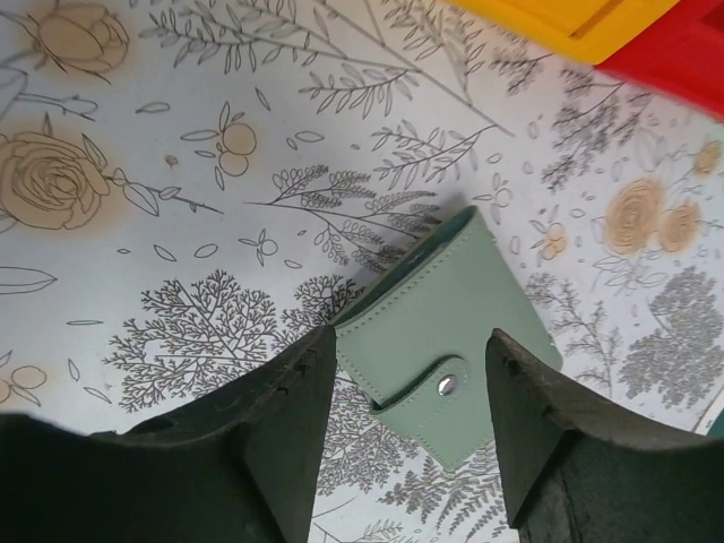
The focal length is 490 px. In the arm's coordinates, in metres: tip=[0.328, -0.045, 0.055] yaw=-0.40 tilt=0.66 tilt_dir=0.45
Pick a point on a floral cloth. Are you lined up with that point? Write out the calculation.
Floral cloth: pixel (204, 153)
Spot straight below the gripper: (366, 296)
Offset right in the picture ≈ -0.046 m
Offset up in the picture ≈ 0.053 m
Picture right, in the arm's axes = (cos(yaw), sin(yaw)) = (cos(-0.40), sin(-0.40)) = (0.921, -0.389)
Picture up, in the arm's axes = (-sin(yaw), cos(yaw)) = (0.389, 0.921)
Move = offset right × picture right + offset up × picture up = -0.046 × (0.921, -0.389) + 0.053 × (0.389, 0.921) = (-0.022, 0.067) m
Goal = tip + move = (0.328, -0.045) + (-0.022, 0.067) = (0.306, 0.022) m
Length of the move = √((-0.022)² + 0.067²) = 0.071 m
Lined up (within 0.02 m)? 0.071 ≥ 0.02, so no
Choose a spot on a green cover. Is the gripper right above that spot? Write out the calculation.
Green cover: pixel (414, 328)
Spot straight below the gripper: (366, 296)
Offset right in the picture ≈ 0.017 m
Offset up in the picture ≈ -0.015 m
Picture right, in the arm's axes = (cos(yaw), sin(yaw)) = (cos(-0.40), sin(-0.40)) = (0.921, -0.389)
Picture up, in the arm's axes = (-sin(yaw), cos(yaw)) = (0.389, 0.921)
Move = offset right × picture right + offset up × picture up = 0.017 × (0.921, -0.389) + (-0.015) × (0.389, 0.921) = (0.010, -0.020) m
Goal = tip + move = (0.328, -0.045) + (0.010, -0.020) = (0.338, -0.065) m
Length of the move = √(0.010² + (-0.020)²) = 0.022 m
Lined up (within 0.02 m)? 0.022 ≥ 0.02, so no
